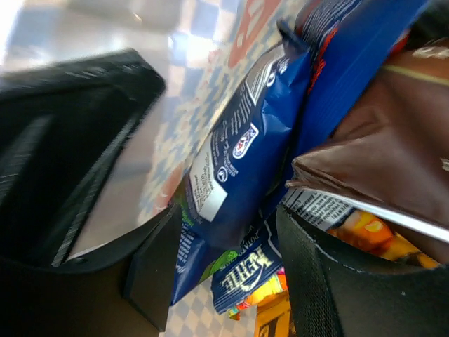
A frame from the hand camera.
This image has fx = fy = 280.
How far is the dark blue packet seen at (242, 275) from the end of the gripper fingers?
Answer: 0.047m
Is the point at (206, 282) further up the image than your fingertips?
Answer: no
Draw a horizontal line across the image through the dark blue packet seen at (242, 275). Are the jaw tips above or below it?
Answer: above
